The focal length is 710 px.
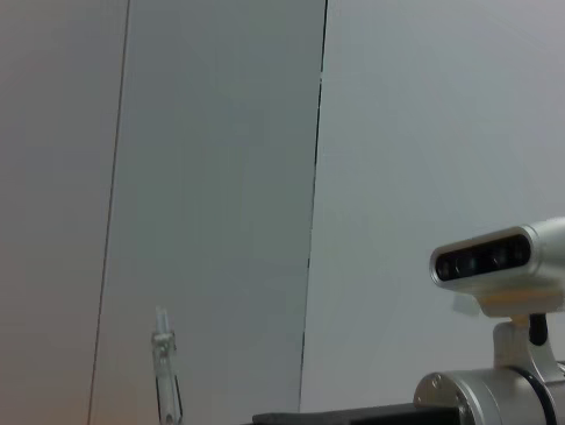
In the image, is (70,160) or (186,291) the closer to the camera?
(70,160)

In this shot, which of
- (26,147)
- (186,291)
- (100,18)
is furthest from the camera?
(186,291)

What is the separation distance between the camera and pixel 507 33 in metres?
0.853

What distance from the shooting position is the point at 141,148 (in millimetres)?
598

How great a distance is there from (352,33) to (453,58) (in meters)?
0.136

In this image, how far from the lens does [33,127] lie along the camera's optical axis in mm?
486

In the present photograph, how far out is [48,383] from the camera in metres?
0.504

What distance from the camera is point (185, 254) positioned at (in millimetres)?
664

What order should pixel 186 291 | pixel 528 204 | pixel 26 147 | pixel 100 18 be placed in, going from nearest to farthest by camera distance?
pixel 26 147 < pixel 100 18 < pixel 186 291 < pixel 528 204

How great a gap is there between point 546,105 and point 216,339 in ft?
1.500

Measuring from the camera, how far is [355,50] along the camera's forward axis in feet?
3.037

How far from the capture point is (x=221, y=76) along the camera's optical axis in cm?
71.6

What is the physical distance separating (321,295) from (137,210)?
0.377m

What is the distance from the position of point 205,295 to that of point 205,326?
32mm

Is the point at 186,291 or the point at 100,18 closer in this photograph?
the point at 100,18

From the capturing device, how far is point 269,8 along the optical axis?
0.804 metres

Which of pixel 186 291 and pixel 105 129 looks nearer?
pixel 105 129

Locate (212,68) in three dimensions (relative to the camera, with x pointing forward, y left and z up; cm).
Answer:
(69.9, 7.0, 14.3)

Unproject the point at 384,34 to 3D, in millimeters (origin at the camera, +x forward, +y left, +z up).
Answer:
(912, -129, 227)

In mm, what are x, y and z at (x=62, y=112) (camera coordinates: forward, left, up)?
(511, 161, 73)

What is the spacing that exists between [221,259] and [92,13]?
0.941 feet

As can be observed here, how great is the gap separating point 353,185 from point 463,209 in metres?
0.137

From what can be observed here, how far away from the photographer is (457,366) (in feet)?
2.752
